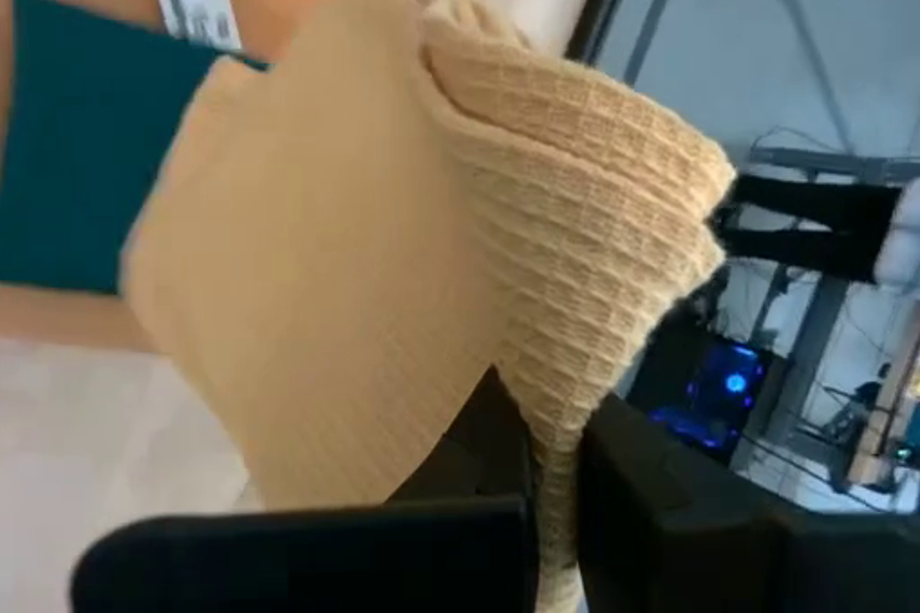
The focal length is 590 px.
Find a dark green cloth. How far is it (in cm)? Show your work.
Position in the image: (111, 76)
Opposite edges: (33, 285), (117, 21)
Size in pixels = √((117 - 33)² + (285 - 21)²) = 277 px
Actual size ≈ 12.5 cm
Depth = focal length · actual size / size in pixels = 590 · 12.5 / 277 = 26.6 cm
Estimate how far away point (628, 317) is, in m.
0.082
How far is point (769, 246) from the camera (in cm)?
240.3
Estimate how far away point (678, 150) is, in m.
0.082
